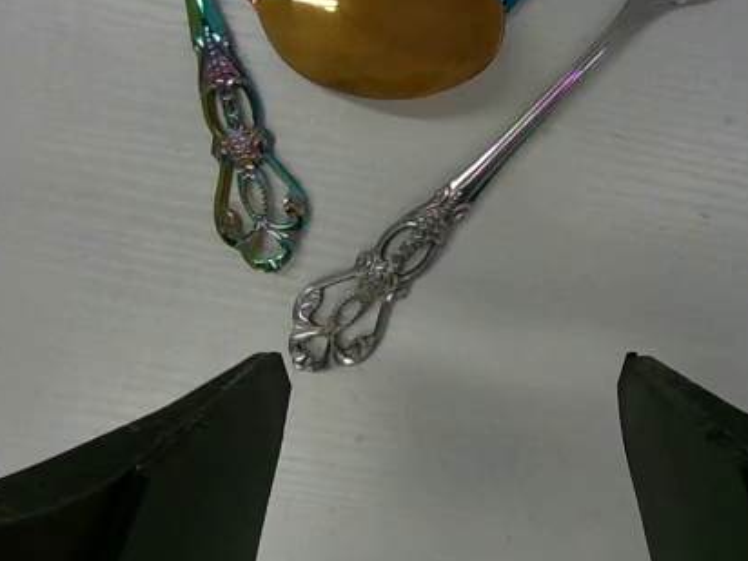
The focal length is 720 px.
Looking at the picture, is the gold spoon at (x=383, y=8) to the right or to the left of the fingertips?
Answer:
left
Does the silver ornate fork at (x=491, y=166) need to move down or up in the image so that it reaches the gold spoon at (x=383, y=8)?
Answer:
up
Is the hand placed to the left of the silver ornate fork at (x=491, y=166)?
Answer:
Yes.
